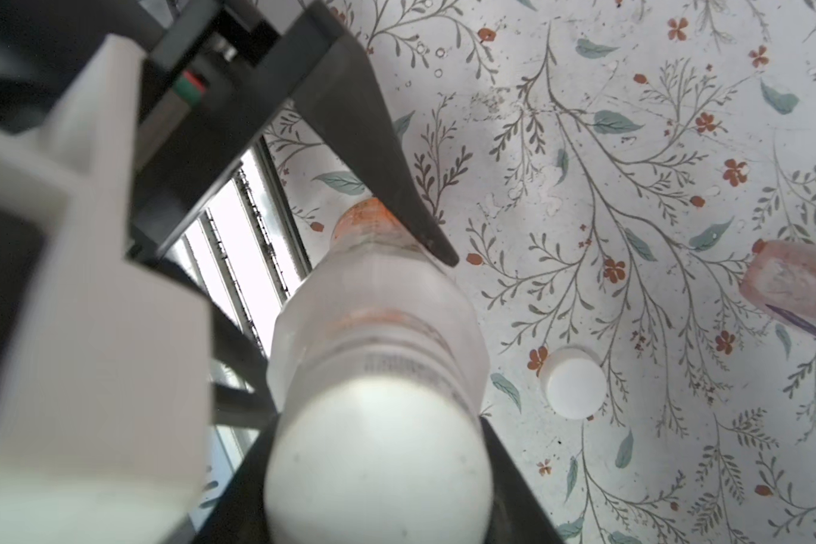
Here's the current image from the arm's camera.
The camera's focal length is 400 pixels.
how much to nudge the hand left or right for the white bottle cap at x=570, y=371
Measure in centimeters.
right by 12.5

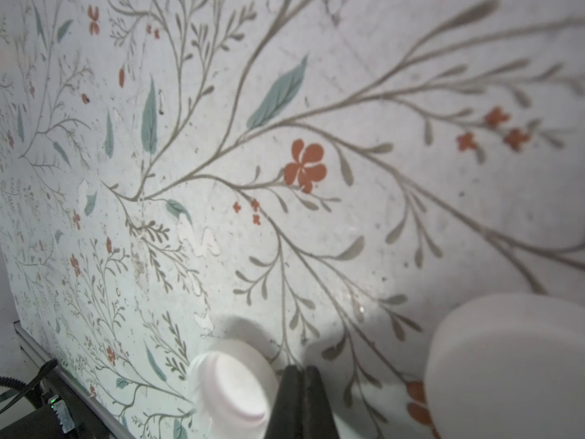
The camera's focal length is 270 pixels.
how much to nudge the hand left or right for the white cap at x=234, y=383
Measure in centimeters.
left by 3.2

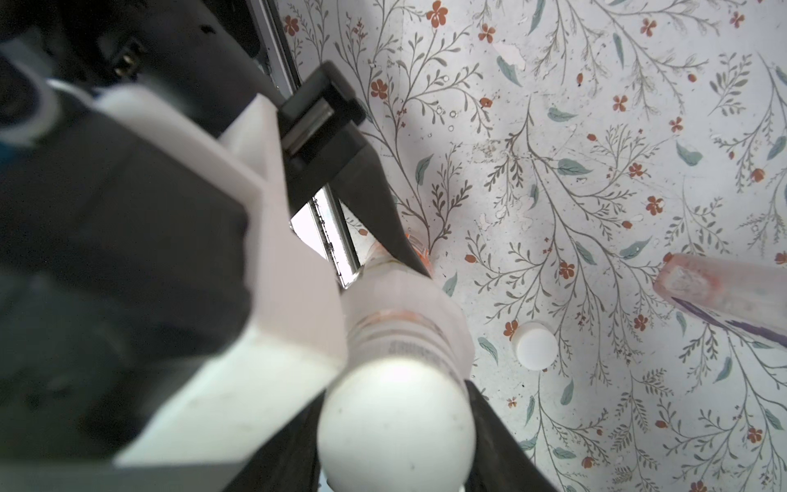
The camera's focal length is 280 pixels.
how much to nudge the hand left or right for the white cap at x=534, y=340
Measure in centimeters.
right by 13.3

